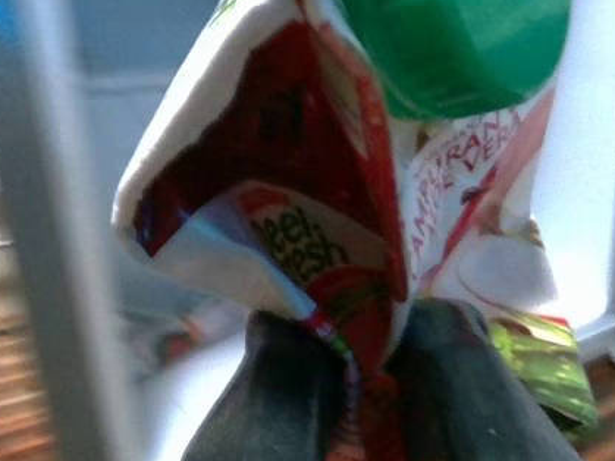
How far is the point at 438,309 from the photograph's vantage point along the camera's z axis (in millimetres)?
82

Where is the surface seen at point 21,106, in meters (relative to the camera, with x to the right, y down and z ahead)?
(-0.098, -0.042, 0.208)

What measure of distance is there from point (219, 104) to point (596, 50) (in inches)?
17.17

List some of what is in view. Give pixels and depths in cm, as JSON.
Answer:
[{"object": "green screw cap", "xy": [461, 12], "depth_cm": 6.2}]

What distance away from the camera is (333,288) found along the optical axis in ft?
0.254

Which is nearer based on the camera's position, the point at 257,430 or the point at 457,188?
the point at 257,430

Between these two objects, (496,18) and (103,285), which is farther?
(103,285)

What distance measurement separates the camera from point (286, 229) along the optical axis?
0.252 ft

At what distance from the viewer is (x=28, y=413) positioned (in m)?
0.406

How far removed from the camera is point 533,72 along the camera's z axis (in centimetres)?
7.0

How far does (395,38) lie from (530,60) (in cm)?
1.7

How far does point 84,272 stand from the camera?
8.85 inches

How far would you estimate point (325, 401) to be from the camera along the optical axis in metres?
0.072

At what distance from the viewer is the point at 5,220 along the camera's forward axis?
0.696 ft

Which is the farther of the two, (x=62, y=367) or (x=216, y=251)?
(x=62, y=367)

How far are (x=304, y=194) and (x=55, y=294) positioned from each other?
17.7 cm

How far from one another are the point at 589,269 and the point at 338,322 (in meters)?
0.431

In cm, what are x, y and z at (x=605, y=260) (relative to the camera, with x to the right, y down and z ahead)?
(22.3, 2.3, 44.3)
